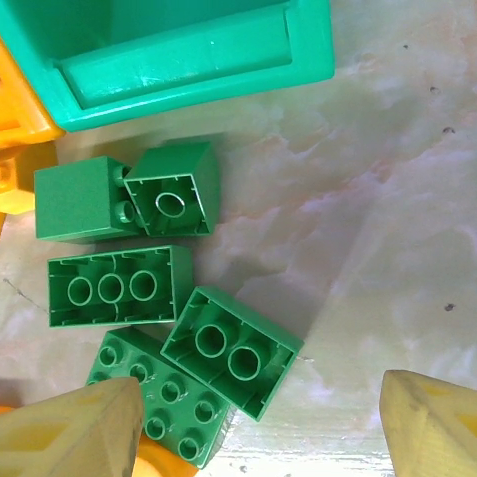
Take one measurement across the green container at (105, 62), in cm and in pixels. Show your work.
Actual size ~ 12.1 cm
Edge pixels: (19, 65), (333, 65)
Size in pixels = 333 - 19 = 314 px
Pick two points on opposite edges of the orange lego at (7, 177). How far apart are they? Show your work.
Actual size ~ 3.2 cm
Edge pixels: (4, 150), (13, 213)
Size in pixels = sqrt((13 - 4)**2 + (213 - 150)**2) = 64 px
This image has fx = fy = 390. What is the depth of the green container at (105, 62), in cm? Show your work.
Depth = focal length * actual size / size in pixels = 390 * 12.1 / 314 = 15.0 cm
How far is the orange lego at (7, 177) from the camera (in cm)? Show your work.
Depth = focal length * actual size / size in pixels = 390 * 3.2 / 64 = 19.5 cm
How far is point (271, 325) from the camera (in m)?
0.164
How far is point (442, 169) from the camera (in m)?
0.159
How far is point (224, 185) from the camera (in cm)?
18.3
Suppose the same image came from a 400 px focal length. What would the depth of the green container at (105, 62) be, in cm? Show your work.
Depth = focal length * actual size / size in pixels = 400 * 12.1 / 314 = 15.4 cm
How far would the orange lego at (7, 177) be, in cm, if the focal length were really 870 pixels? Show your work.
Depth = focal length * actual size / size in pixels = 870 * 3.2 / 64 = 43.5 cm
